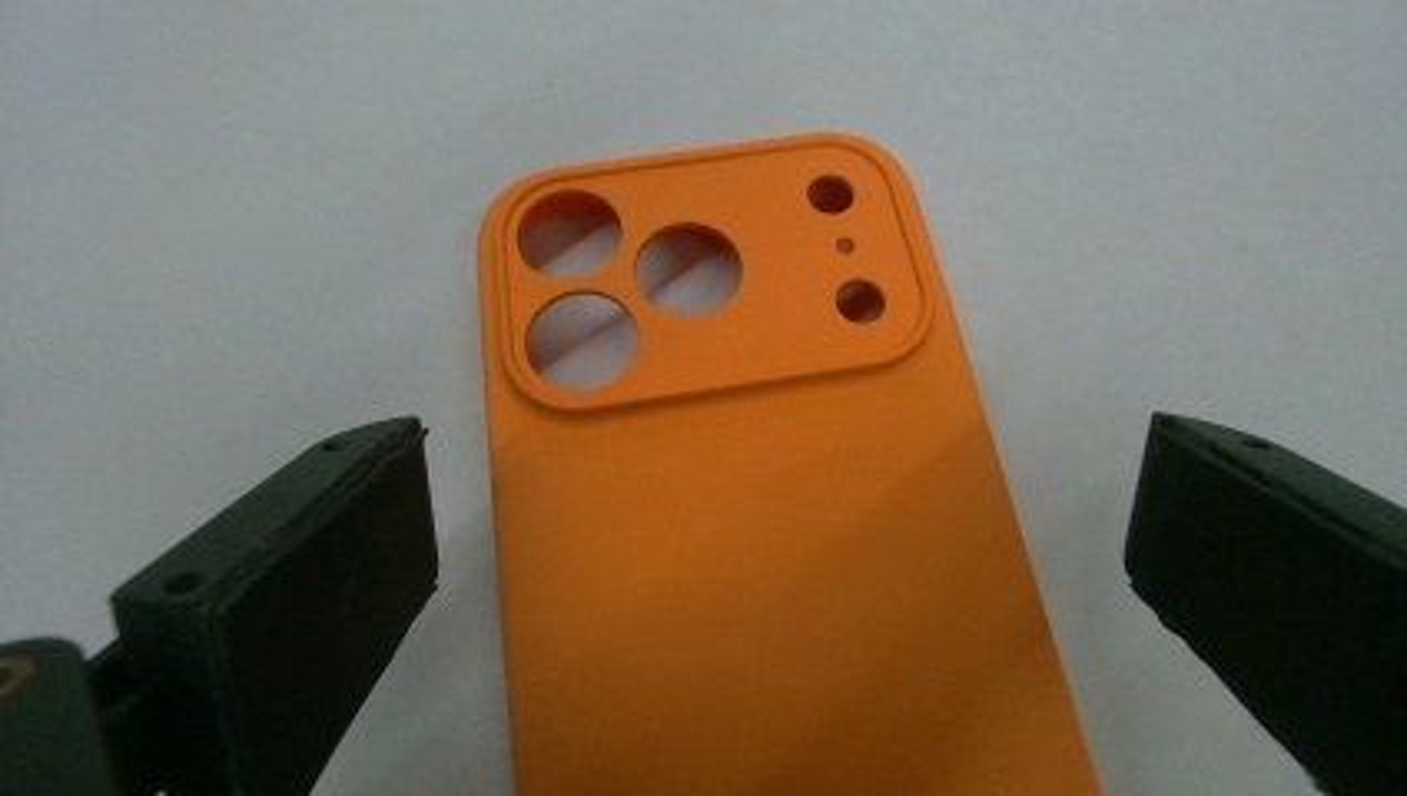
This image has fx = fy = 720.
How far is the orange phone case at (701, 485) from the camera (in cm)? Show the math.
True span ≈ 7.5 cm
Edge pixels: (491, 502), (998, 462)
Span in the image = √((998 - 491)² + (502 - 462)²) = 509 px
Depth = focal length × true span / span in the image = 720 × 7.5 / 509 = 10.6 cm
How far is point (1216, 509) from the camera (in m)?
0.075
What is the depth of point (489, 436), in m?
0.108
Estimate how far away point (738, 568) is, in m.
0.101
